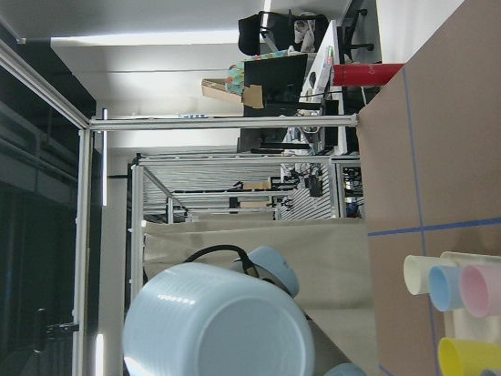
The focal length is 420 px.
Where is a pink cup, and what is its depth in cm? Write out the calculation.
Position in the image: (489, 287)
Endpoints: (490, 265), (490, 315)
Apparent size = 315 - 265 = 50 px
Real size ≈ 7.0 cm
Depth = focal length × real size / apparent size = 420 × 7.0 / 50 = 58.8 cm
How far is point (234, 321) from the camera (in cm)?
17.5
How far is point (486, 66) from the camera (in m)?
0.705
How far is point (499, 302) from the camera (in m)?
0.577
